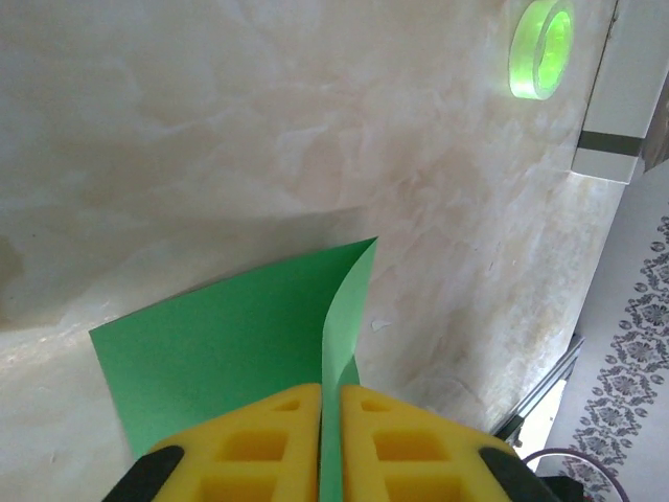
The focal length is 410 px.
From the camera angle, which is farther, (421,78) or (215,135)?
(421,78)

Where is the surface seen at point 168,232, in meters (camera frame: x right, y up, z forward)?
(-0.043, 0.006, 0.110)

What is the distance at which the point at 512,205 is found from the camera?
264 mm

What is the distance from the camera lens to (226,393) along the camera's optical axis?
0.433 feet

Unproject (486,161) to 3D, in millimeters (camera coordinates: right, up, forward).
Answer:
(85, 50, 220)

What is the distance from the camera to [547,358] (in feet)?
1.607

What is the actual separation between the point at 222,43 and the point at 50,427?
0.108 metres

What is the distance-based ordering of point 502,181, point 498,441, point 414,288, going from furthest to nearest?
point 502,181
point 414,288
point 498,441

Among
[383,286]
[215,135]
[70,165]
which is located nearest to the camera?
[70,165]

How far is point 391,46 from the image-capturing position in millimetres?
143

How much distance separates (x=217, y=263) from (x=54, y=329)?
0.146ft

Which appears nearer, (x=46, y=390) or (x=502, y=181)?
(x=46, y=390)

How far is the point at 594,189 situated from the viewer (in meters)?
0.385

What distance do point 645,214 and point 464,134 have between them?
474 millimetres

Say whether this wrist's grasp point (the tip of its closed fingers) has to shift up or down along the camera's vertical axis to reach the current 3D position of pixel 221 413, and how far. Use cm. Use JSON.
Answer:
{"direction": "down", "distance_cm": 1.8}

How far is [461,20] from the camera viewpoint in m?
0.165

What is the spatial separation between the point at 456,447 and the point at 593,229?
45.9cm

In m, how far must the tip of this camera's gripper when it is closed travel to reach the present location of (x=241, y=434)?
0.028

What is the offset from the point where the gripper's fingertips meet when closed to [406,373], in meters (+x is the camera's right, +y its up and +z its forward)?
(0.045, -0.035, 0.145)

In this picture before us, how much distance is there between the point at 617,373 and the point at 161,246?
696mm

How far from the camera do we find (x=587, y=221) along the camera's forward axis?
0.409 metres

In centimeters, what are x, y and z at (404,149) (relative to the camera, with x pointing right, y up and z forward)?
(3.1, 4.3, 16.7)

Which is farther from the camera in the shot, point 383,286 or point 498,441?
point 383,286

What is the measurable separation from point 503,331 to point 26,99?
1.127 ft

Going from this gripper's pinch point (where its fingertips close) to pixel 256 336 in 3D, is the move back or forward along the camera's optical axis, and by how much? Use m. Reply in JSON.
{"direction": "forward", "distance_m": 0.038}

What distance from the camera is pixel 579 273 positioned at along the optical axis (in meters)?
0.460

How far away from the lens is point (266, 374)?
0.137 m
